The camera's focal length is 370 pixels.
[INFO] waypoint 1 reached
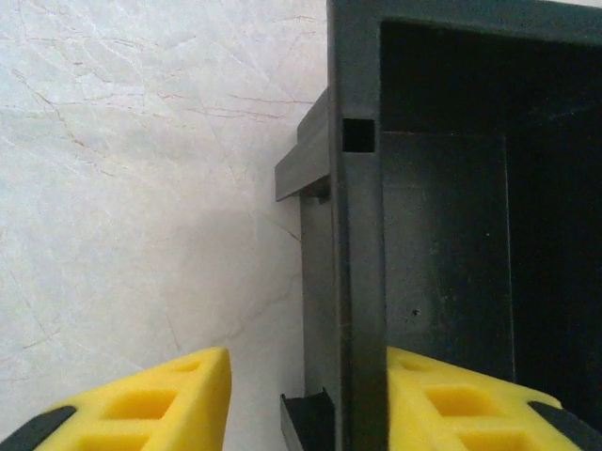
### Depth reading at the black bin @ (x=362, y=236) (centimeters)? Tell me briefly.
Depth: 7 centimeters.

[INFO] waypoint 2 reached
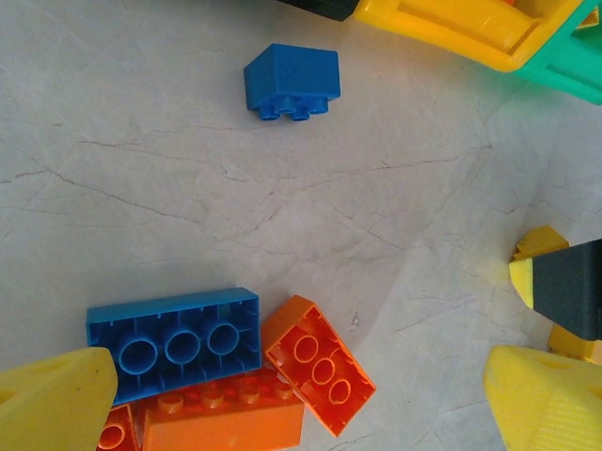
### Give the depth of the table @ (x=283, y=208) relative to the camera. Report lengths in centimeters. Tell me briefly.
I'd say 18 centimeters.

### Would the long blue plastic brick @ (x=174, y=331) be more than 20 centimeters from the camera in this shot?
No

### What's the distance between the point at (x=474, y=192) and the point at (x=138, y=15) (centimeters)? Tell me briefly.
Just about 22 centimeters.

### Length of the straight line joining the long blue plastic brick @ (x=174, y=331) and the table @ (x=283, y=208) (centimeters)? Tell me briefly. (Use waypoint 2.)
Around 8 centimeters, point to point.

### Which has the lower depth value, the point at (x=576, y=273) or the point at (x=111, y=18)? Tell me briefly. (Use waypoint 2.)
The point at (x=111, y=18), it seems.

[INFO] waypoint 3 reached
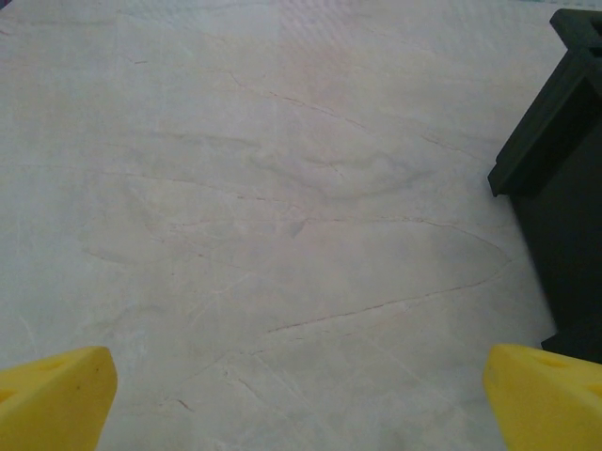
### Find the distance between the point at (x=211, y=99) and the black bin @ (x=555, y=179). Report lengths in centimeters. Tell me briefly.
Around 19 centimeters, point to point.

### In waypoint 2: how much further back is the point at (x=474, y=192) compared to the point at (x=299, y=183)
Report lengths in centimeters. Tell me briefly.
7 centimeters farther.

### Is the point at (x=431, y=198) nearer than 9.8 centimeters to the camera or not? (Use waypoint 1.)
No

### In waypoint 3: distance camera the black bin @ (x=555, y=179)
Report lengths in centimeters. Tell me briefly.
I'd estimate 16 centimeters.

